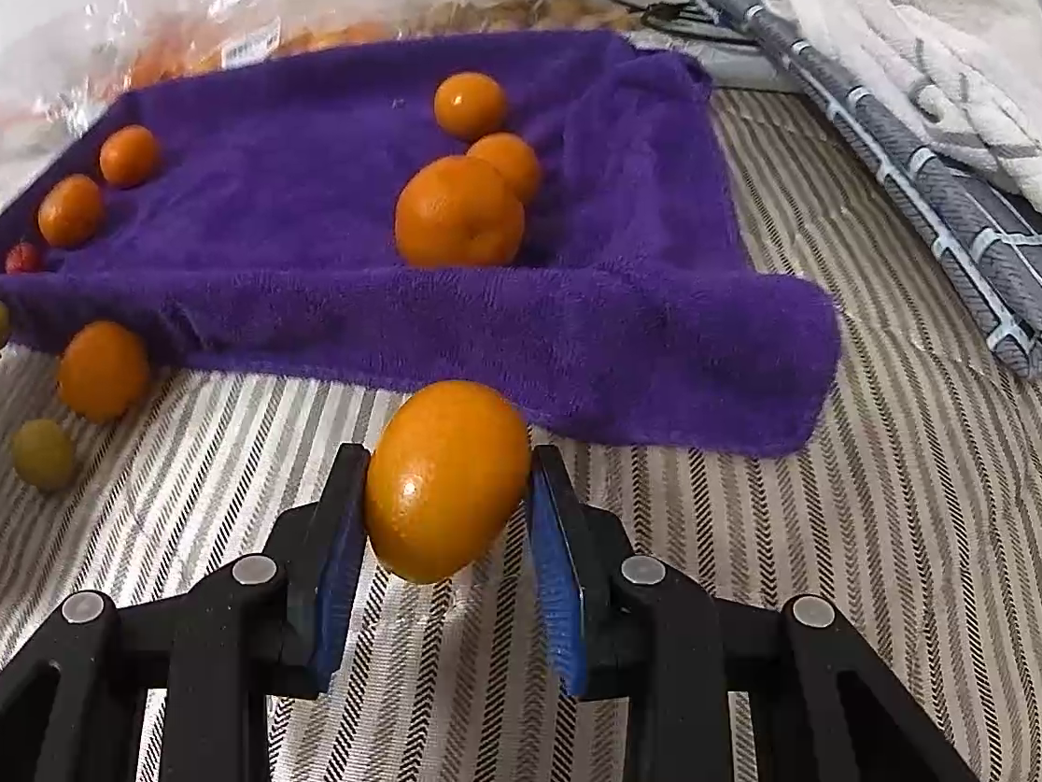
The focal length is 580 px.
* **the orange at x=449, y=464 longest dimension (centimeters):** 4.0
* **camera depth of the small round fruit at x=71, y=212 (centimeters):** 25.3
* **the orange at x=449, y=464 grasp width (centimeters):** 2.8
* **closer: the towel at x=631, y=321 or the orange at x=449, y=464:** orange
